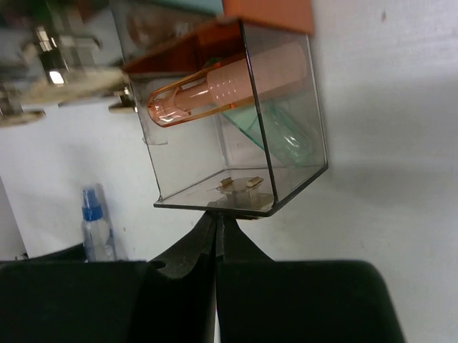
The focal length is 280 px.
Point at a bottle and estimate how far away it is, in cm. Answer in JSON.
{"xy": [97, 232], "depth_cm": 35.4}
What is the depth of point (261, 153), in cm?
19.6
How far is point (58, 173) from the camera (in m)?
0.42
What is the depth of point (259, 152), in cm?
19.7
